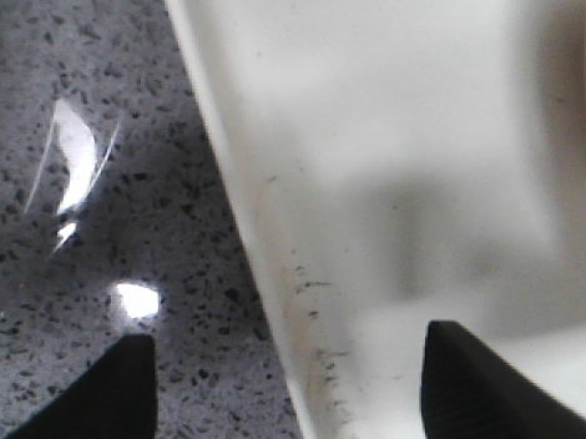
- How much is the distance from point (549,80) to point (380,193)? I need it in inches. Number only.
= 1.7
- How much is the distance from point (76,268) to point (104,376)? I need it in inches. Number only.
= 2.2
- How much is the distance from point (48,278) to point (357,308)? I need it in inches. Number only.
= 2.8
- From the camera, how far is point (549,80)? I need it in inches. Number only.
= 5.1
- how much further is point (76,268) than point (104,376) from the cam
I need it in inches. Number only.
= 1.9
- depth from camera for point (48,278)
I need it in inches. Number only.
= 5.7
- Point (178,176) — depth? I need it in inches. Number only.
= 5.5
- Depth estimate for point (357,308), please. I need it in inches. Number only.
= 5.4
